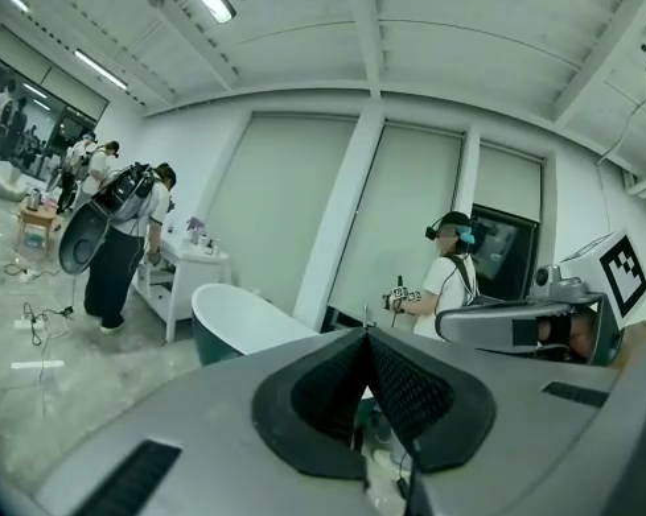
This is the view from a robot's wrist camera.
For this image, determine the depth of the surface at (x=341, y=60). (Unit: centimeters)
Depth: 136.5 cm.

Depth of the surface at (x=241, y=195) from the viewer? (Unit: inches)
85.4 in from the camera.

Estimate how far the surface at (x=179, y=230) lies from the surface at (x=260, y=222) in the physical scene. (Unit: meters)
1.041 m or so.

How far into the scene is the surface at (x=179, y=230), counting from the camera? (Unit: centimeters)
The surface at (x=179, y=230) sits about 212.9 cm away.

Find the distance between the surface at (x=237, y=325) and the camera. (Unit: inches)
55.4 in from the camera.

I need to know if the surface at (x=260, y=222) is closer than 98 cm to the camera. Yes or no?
No

